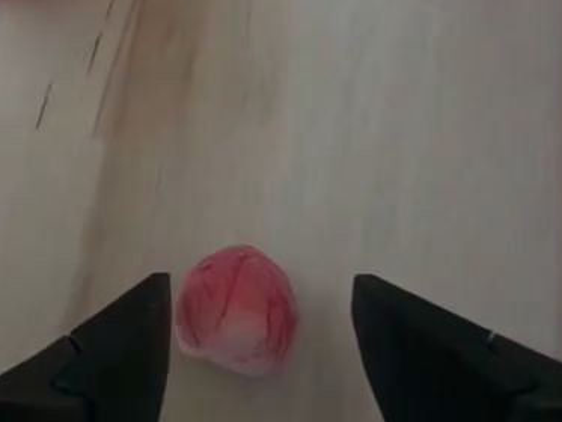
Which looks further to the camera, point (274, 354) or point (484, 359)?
point (274, 354)

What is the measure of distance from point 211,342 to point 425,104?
90mm

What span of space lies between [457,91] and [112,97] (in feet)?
0.324

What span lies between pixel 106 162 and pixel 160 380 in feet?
0.216

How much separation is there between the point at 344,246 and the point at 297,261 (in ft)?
0.043

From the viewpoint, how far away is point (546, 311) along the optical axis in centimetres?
13.5

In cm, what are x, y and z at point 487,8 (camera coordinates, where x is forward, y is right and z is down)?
(15.5, 6.1, -6.1)

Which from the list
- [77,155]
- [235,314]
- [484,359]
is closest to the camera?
[484,359]

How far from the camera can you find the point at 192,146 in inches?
5.28

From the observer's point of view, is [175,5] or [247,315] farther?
[175,5]

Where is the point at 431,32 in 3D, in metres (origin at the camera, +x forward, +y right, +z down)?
(0.151, 0.044, -0.053)

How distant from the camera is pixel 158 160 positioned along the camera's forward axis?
13.2cm

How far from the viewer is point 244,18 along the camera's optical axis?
0.145 meters

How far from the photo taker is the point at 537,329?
13.4 cm

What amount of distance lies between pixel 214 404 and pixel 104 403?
0.065m

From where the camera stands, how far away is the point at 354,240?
13.3 cm

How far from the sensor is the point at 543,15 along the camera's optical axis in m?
0.156

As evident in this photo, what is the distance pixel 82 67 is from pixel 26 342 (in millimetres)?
78

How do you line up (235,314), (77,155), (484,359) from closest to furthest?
1. (484,359)
2. (235,314)
3. (77,155)

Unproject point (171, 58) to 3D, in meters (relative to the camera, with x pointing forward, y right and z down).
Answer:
(0.139, -0.032, -0.044)

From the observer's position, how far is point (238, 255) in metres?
0.115

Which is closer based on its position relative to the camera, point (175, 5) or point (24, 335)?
point (24, 335)

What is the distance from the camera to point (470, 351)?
73mm
